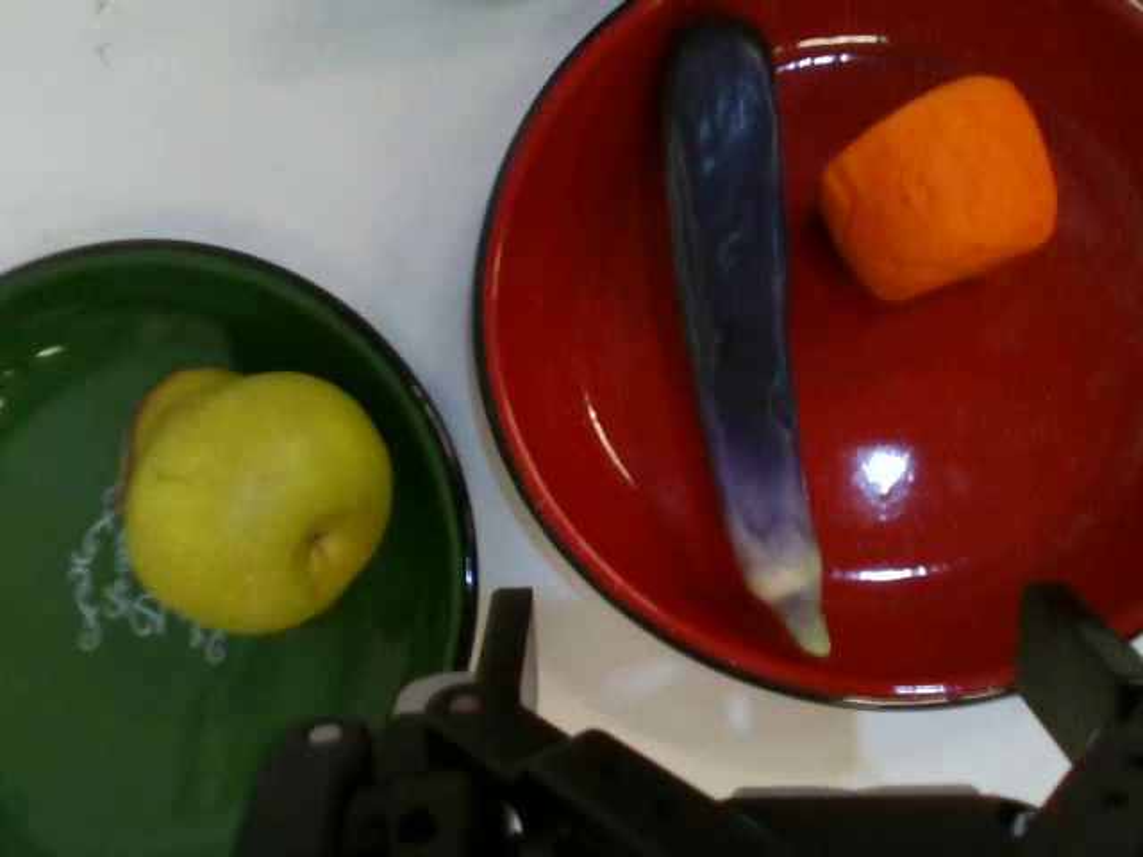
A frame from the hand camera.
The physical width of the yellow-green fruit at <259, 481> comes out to 7.4 cm.
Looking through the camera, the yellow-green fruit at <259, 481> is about 29.7 cm away.
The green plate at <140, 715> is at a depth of 35.2 cm.
